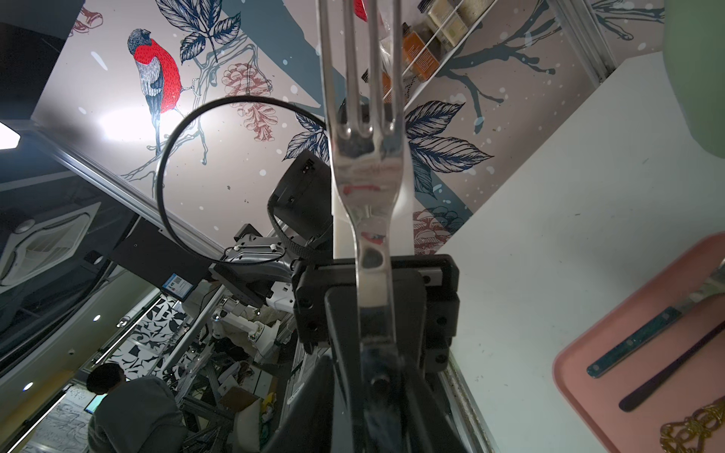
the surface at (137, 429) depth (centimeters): 160.9
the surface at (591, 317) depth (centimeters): 34.9
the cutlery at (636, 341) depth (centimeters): 29.7
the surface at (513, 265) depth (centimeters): 49.0
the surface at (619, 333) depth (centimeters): 31.7
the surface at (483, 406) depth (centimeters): 38.6
